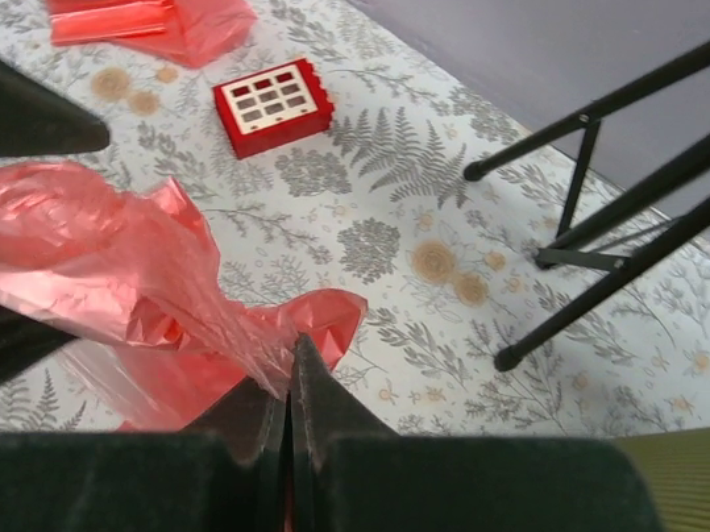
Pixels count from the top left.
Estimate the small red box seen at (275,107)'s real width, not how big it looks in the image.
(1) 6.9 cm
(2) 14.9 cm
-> (1) 6.9 cm
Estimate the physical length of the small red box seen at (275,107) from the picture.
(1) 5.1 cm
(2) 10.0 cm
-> (2) 10.0 cm
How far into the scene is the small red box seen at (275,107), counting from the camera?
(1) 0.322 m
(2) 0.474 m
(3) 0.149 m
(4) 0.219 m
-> (2) 0.474 m
